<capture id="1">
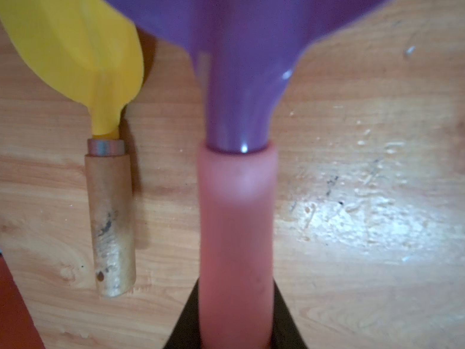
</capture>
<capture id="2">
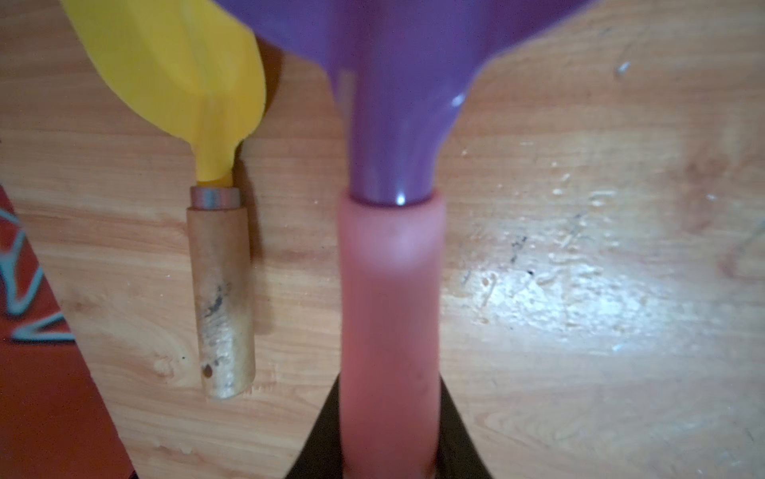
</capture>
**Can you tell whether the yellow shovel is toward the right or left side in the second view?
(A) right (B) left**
B

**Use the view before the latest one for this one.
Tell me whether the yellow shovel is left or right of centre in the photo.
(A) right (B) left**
B

